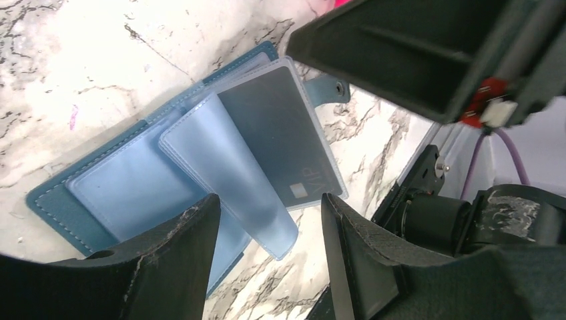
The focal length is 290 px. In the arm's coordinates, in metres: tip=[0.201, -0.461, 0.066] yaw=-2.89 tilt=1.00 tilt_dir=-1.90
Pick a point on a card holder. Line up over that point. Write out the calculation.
Card holder: pixel (99, 193)
Spot straight below the gripper: (252, 195)
Gap right in the picture ≈ -0.071 m
Gap up in the picture ≈ 0.007 m
Picture right, in the arm's axes = (cos(yaw), sin(yaw)) = (cos(-2.89), sin(-2.89)) = (-0.969, -0.249)
Picture up, in the arm's axes = (-sin(yaw), cos(yaw)) = (0.249, -0.969)
Move = gap right * picture right + gap up * picture up = -0.071 * (-0.969, -0.249) + 0.007 * (0.249, -0.969) = (0.071, 0.011) m
Goal = tip + move = (0.201, -0.461) + (0.071, 0.011) = (0.272, -0.450) m
Distance to move = sqrt(0.071^2 + 0.011^2) = 0.072 m
Lined up before moving (within 0.02 m)? 0.072 >= 0.02, so no
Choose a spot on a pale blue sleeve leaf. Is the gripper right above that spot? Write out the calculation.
Pale blue sleeve leaf: pixel (227, 167)
Spot straight below the gripper: (252, 195)
Gap right in the picture ≈ -0.015 m
Gap up in the picture ≈ 0.016 m
Picture right, in the arm's axes = (cos(yaw), sin(yaw)) = (cos(-2.89), sin(-2.89)) = (-0.969, -0.249)
Picture up, in the arm's axes = (-sin(yaw), cos(yaw)) = (0.249, -0.969)
Move = gap right * picture right + gap up * picture up = -0.015 * (-0.969, -0.249) + 0.016 * (0.249, -0.969) = (0.019, -0.012) m
Goal = tip + move = (0.201, -0.461) + (0.019, -0.012) = (0.220, -0.473) m
Distance to move = sqrt(0.019^2 + (-0.012)^2) = 0.022 m
Lined up (within 0.02 m)? 0.022 >= 0.02, so no
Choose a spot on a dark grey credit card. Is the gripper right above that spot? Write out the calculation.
Dark grey credit card: pixel (280, 127)
Spot straight below the gripper: (252, 195)
Gap right in the picture ≈ 0.008 m
Gap up in the picture ≈ 0.037 m
Picture right, in the arm's axes = (cos(yaw), sin(yaw)) = (cos(-2.89), sin(-2.89)) = (-0.969, -0.249)
Picture up, in the arm's axes = (-sin(yaw), cos(yaw)) = (0.249, -0.969)
Move = gap right * picture right + gap up * picture up = 0.008 * (-0.969, -0.249) + 0.037 * (0.249, -0.969) = (0.001, -0.038) m
Goal = tip + move = (0.201, -0.461) + (0.001, -0.038) = (0.202, -0.499) m
Distance to move = sqrt(0.001^2 + (-0.038)^2) = 0.038 m
Lined up (within 0.02 m)? 0.038 >= 0.02, so no
